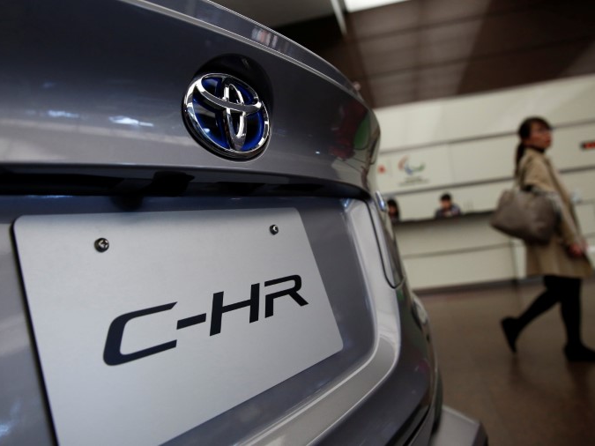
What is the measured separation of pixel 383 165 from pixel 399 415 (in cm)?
752

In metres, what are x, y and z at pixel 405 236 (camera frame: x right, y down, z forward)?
(1.35, 0.17, 5.88)

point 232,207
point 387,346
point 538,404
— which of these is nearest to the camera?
point 232,207

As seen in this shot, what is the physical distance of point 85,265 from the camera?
0.40 m

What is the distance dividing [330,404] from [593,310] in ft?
13.0

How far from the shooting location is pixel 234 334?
0.49 metres

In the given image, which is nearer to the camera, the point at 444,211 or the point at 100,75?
the point at 100,75

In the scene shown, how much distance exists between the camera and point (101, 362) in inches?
15.3

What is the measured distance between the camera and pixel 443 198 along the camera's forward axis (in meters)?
6.92

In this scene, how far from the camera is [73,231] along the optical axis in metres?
0.41

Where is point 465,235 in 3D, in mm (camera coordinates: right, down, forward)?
(2047, 156, 5771)

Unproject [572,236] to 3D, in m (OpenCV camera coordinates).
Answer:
(1.33, 0.07, 2.31)

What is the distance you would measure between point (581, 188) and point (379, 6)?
471 centimetres

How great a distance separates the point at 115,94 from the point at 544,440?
182cm

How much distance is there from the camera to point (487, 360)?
271cm

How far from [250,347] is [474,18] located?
238 inches

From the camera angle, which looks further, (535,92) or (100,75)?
(535,92)

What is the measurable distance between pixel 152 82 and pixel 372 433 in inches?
17.3

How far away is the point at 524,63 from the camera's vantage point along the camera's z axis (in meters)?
7.03

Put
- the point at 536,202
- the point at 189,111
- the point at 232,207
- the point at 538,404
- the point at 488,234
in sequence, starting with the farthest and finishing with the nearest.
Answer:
the point at 488,234, the point at 536,202, the point at 538,404, the point at 232,207, the point at 189,111

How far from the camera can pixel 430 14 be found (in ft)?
17.6

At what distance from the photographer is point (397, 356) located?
673mm

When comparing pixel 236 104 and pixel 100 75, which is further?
pixel 236 104
